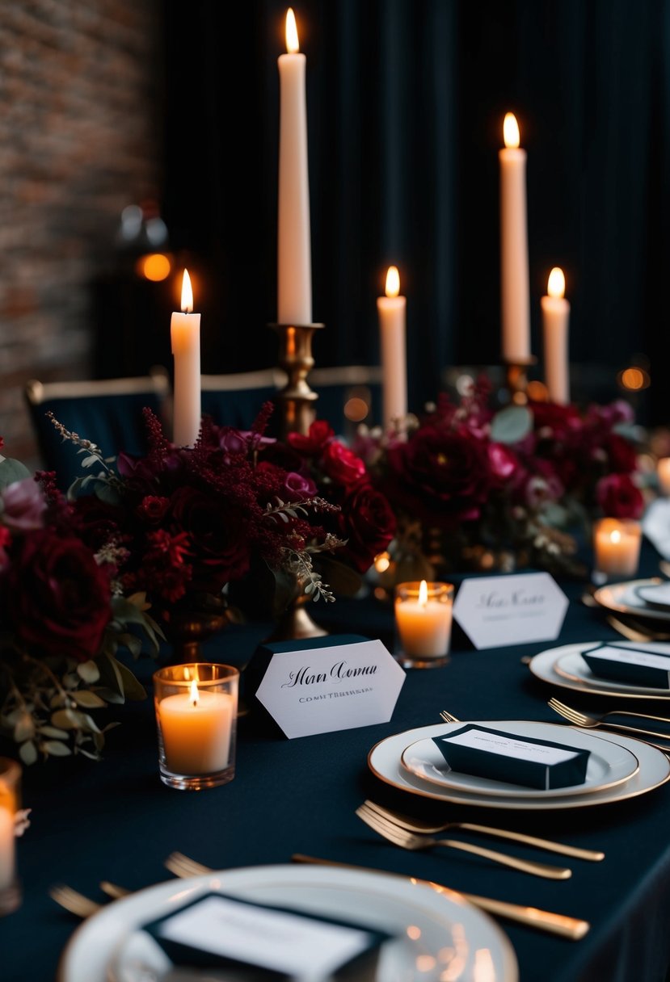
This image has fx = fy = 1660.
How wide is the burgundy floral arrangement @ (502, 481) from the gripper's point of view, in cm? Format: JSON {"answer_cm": 33.1}
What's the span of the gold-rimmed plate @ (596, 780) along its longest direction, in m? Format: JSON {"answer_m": 0.200}
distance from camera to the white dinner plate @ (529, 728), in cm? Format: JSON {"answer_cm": 152.7}
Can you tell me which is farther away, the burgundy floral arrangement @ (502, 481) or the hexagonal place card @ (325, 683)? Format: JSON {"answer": "burgundy floral arrangement"}
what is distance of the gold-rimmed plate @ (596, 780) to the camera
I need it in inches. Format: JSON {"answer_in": 54.9}
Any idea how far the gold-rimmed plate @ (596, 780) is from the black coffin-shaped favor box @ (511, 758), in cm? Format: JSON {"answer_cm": 7.5}
